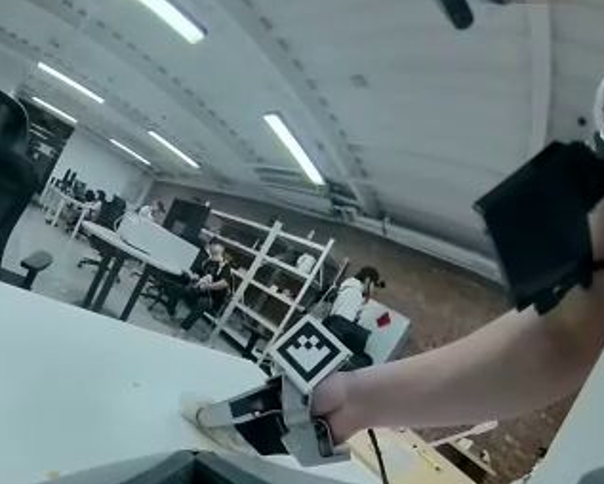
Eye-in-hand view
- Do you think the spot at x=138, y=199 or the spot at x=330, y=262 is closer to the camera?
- The spot at x=330, y=262
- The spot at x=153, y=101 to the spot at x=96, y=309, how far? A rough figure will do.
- 3.9 m
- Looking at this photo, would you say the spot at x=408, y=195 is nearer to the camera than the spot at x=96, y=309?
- No
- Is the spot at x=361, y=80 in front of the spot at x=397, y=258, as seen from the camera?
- Yes
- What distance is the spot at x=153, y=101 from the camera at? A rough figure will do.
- 4.4 m
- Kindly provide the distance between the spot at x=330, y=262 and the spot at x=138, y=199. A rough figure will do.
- 4.2 m
